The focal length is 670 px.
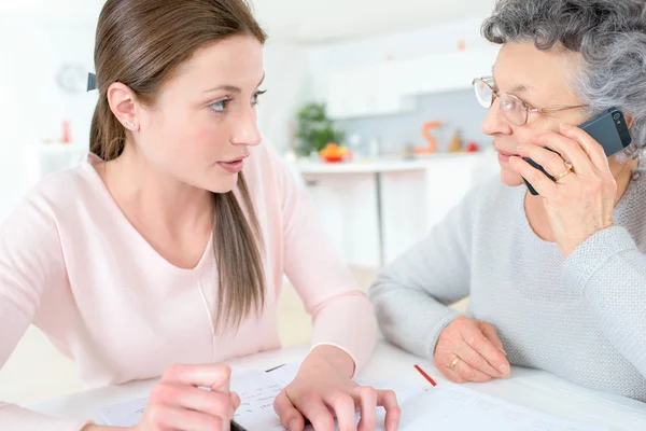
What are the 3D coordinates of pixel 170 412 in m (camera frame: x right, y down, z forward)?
(-0.18, 0.23, 0.79)

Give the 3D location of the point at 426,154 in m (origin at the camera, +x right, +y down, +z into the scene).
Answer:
(1.00, -0.59, 6.47)

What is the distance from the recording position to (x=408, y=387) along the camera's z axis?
1.07 meters

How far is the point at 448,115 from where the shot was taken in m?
6.57

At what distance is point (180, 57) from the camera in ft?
3.74

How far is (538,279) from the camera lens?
123 cm

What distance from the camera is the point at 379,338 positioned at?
1.42 meters

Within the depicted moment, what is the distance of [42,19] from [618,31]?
6.07m

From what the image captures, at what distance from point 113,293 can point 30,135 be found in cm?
552

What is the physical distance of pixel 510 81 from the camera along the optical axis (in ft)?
3.68

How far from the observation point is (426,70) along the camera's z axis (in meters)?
6.29

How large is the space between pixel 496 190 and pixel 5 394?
256 centimetres

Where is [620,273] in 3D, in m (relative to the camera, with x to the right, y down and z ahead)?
(0.42, 0.08, 0.94)

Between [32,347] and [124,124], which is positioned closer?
[124,124]

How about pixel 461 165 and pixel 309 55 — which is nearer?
pixel 461 165

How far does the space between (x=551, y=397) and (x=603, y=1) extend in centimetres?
63

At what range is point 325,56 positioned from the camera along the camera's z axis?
7.75 m

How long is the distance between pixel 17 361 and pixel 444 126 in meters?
4.47

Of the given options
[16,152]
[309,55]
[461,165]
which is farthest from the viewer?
[309,55]

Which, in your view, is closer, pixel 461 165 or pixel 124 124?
pixel 124 124

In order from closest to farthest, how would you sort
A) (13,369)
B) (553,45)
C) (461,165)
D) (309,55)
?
(553,45) → (13,369) → (461,165) → (309,55)

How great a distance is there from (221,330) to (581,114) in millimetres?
763

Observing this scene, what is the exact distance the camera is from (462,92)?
641 centimetres
